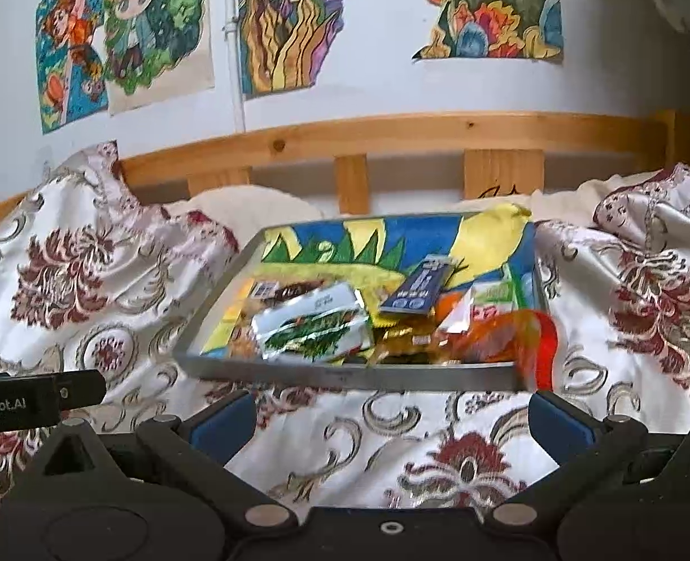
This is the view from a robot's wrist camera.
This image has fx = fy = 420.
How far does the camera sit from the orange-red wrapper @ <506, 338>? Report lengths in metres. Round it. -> 0.28 m
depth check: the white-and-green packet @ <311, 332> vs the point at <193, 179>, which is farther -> the point at <193, 179>
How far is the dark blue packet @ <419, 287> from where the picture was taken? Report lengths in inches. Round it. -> 15 in
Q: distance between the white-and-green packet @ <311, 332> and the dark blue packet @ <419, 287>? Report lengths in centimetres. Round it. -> 10 cm
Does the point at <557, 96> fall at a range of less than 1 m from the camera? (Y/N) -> Y
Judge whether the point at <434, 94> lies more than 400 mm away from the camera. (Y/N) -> Y
